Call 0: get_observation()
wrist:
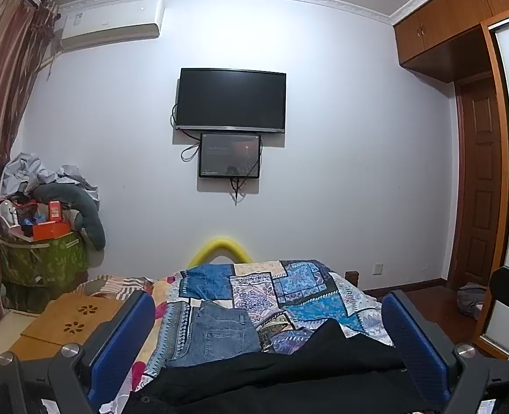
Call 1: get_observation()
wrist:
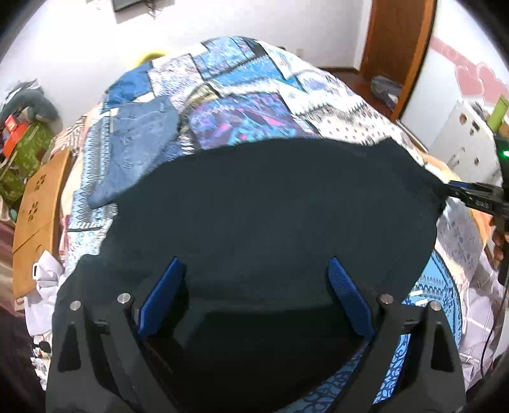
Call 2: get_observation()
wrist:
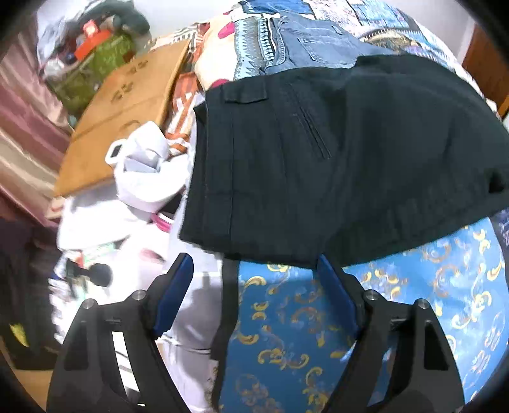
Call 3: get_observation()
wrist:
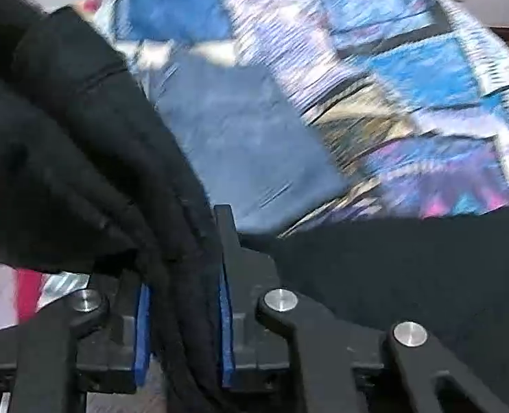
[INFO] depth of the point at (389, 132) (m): 0.43
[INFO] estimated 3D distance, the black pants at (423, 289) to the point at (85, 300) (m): 0.24
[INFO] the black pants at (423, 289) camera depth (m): 0.26
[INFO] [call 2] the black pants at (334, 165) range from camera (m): 0.13
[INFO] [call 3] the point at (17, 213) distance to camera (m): 0.08
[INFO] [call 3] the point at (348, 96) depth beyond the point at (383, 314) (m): 0.26
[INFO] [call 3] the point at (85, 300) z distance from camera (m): 0.08
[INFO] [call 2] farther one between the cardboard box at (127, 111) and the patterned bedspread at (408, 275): cardboard box
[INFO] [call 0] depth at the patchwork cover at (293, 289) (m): 1.00
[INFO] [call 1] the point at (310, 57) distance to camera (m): 1.48
